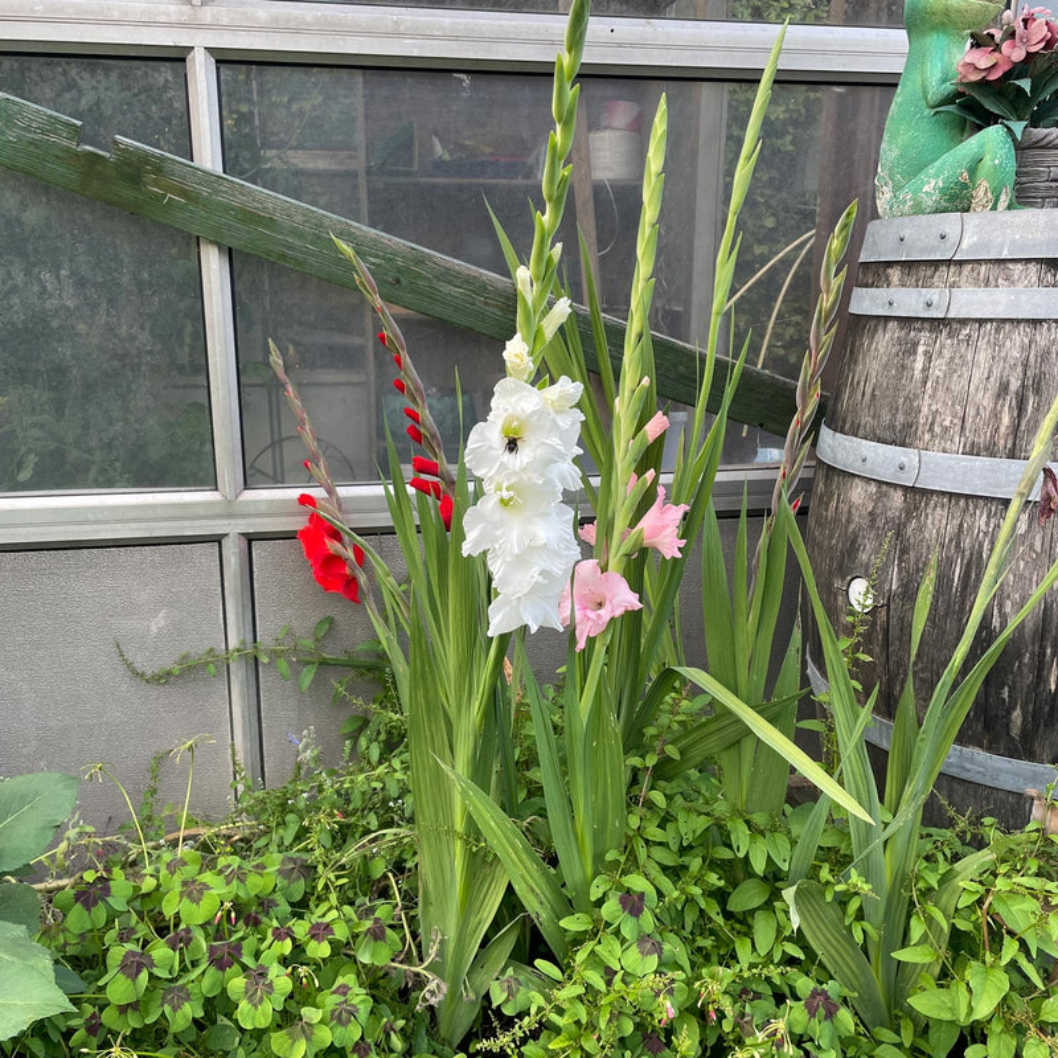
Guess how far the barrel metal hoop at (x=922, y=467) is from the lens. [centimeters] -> From the viewpoint of this photo, the barrel metal hoop at (x=922, y=467) is 289.9 cm away.
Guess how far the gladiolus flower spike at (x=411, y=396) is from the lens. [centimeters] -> From the viewpoint of this photo, the gladiolus flower spike at (x=411, y=396) is 261.6 cm away.
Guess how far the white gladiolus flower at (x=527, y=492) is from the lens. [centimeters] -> From the viewpoint of this photo, the white gladiolus flower at (x=527, y=492) is 220.4 cm away.
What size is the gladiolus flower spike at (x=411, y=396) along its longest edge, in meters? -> Along its longest axis, the gladiolus flower spike at (x=411, y=396) measures 0.529 m.
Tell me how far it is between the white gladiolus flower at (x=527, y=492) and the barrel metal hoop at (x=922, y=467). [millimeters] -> The distance from the white gladiolus flower at (x=527, y=492) to the barrel metal hoop at (x=922, y=467) is 1023 mm.
